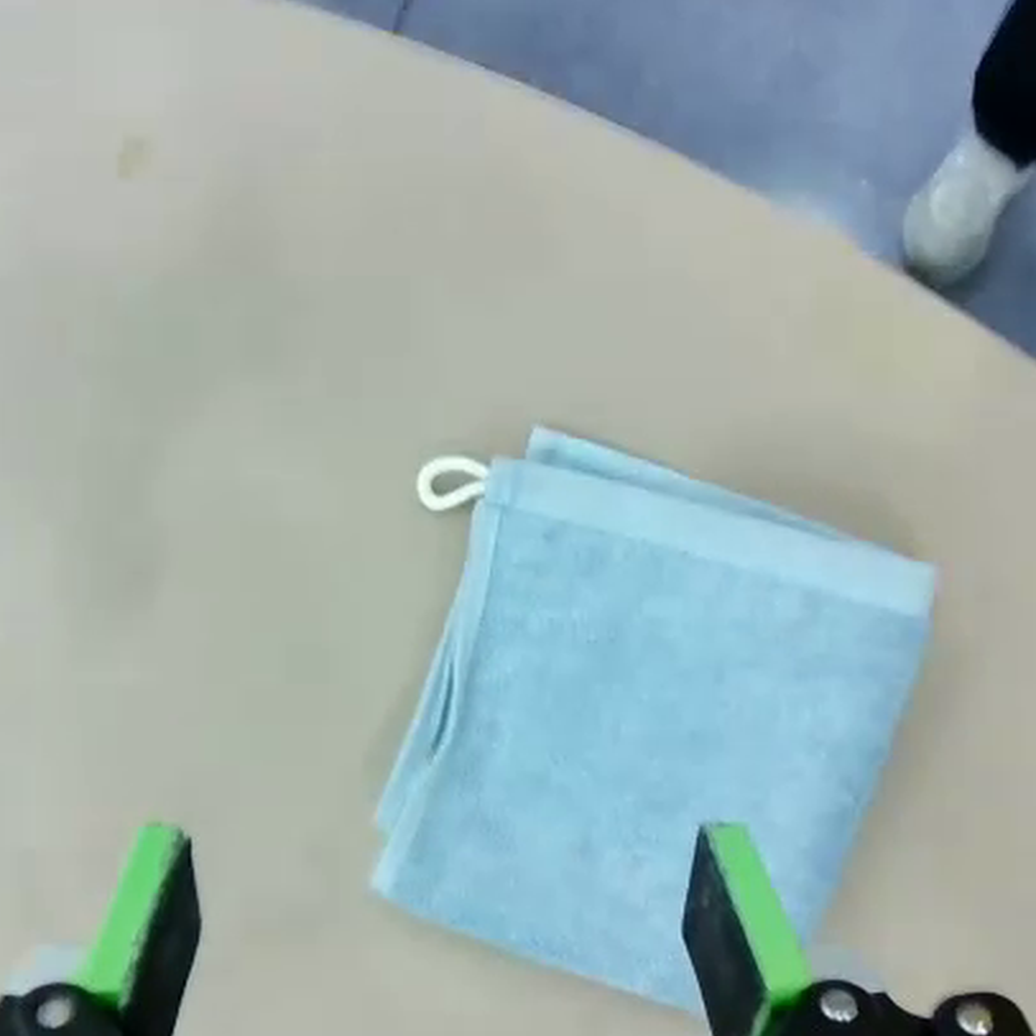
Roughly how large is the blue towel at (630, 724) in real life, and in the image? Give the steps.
Physical size ≈ 17.7 cm
Endpoints: (435, 656), (864, 807)
Size in the image = √((864 − 435)² + (807 − 656)²) = 455 px
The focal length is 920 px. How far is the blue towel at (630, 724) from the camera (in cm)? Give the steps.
Depth = focal length × physical size / size in the image = 920 × 17.7 / 455 = 35.8 cm
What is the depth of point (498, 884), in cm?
35.6
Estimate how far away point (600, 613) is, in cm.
34.3
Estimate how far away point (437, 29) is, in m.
1.289
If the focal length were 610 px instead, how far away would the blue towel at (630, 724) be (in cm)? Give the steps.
Depth = focal length × physical size / size in the image = 610 × 17.7 / 455 = 23.7 cm
